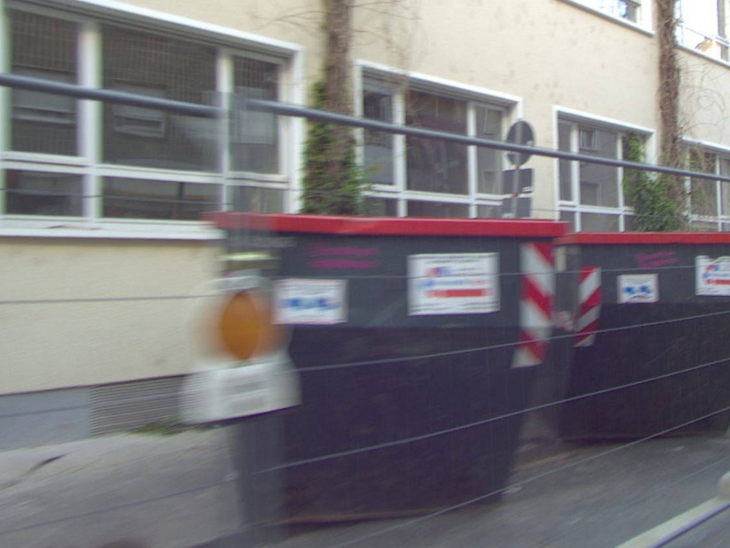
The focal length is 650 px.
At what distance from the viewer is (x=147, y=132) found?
12.6 m

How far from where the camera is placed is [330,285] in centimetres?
333

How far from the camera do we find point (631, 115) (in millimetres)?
11034

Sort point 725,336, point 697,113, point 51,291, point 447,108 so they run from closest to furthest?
1. point 725,336
2. point 51,291
3. point 447,108
4. point 697,113

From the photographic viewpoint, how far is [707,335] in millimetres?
5063

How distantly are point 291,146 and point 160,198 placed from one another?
5.26m

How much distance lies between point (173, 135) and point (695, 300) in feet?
30.0

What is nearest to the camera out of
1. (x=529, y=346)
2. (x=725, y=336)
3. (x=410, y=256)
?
(x=410, y=256)

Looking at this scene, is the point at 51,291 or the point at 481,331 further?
the point at 481,331

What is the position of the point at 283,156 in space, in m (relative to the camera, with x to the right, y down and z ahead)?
(-0.92, -1.30, 7.61)

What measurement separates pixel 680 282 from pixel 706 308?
0.99ft

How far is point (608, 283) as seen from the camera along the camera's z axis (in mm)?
4894

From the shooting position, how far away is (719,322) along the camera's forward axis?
498 cm

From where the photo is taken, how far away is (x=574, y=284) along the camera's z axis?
500 cm

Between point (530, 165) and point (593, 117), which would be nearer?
point (530, 165)

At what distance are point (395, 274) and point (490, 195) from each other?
21.0 feet

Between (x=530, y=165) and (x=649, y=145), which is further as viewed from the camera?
(x=649, y=145)

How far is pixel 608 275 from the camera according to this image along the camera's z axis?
4.91 m

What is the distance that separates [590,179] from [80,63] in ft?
31.5

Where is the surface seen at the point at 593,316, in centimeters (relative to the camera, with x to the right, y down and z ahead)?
(180, 33, 496)

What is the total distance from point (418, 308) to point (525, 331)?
12.7ft

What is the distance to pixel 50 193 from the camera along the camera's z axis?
46.7 feet

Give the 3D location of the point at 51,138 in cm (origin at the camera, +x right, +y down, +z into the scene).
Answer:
(-531, -226, 1192)
